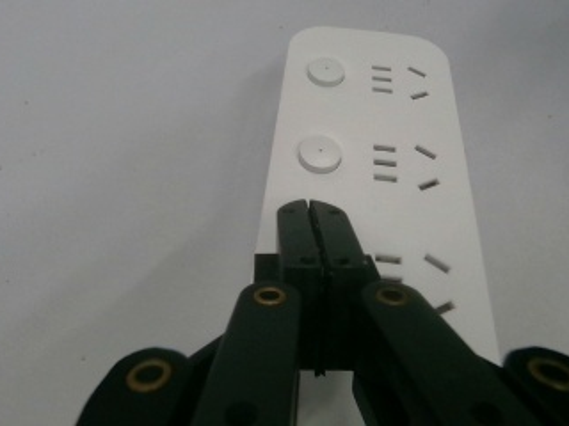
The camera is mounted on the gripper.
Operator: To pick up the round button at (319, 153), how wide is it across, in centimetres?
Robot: 1.4 centimeters.
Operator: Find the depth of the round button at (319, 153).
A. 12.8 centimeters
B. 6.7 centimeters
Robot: A. 12.8 centimeters
